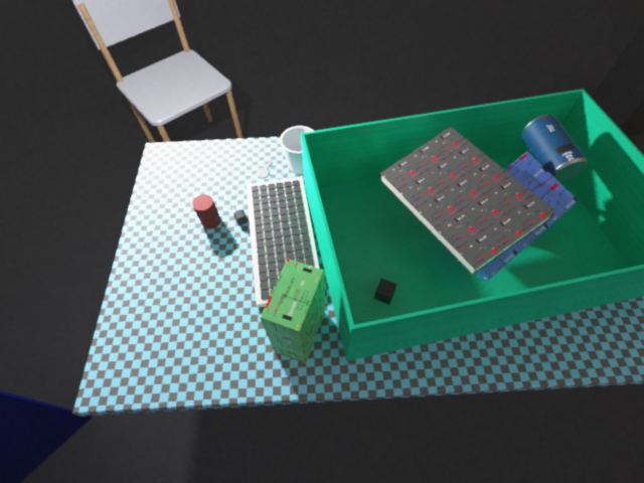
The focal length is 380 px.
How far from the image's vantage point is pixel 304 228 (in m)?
0.799

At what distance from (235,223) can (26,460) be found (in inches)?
50.44

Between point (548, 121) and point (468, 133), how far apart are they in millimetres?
153

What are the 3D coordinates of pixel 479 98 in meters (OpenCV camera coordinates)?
(1.031, -0.939, 2.480)

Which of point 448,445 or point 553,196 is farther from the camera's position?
point 448,445

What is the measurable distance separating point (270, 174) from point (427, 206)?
0.403 m

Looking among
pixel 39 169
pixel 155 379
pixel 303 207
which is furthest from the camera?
pixel 39 169

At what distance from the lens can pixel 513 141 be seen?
88.0cm

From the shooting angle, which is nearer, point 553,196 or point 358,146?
point 553,196

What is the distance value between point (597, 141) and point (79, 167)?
2.444 meters

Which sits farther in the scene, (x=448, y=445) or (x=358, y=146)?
(x=448, y=445)

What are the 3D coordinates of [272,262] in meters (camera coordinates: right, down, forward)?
(-0.100, 0.041, 0.758)

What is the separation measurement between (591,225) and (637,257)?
10.5 centimetres

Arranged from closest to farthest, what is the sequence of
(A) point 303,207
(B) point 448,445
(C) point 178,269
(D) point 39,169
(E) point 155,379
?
(E) point 155,379 < (C) point 178,269 < (A) point 303,207 < (B) point 448,445 < (D) point 39,169

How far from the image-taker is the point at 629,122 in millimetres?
2189

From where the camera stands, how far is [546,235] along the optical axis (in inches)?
31.43

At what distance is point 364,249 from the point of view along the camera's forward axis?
0.787m

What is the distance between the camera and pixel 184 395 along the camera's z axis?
0.643 metres

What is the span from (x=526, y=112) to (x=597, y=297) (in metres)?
0.404

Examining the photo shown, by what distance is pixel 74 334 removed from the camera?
1.673 metres

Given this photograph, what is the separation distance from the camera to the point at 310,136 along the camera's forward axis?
2.424 feet

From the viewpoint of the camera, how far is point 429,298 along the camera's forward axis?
727 millimetres

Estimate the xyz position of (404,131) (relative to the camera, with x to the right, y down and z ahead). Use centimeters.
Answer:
(16.9, -22.7, 78.0)
